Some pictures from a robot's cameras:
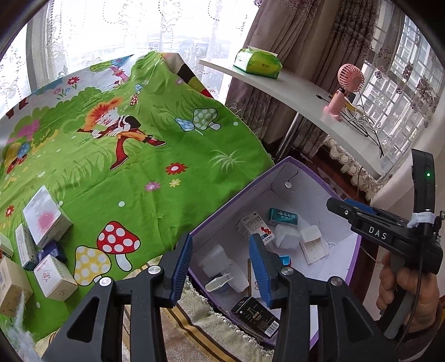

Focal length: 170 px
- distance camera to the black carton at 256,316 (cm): 22
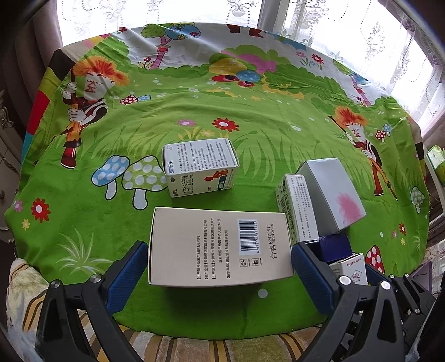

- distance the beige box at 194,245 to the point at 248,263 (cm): 4
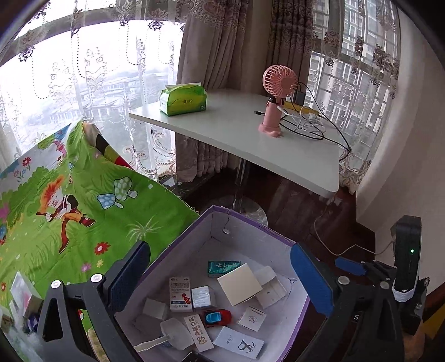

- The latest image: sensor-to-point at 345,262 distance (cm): 19
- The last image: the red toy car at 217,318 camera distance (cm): 25
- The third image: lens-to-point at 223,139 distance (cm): 37
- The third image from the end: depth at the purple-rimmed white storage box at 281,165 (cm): 34
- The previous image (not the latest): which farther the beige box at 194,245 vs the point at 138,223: point at 138,223
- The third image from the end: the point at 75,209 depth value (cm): 20
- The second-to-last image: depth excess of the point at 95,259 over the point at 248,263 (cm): 3
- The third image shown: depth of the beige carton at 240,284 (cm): 26
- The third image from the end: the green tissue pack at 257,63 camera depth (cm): 41
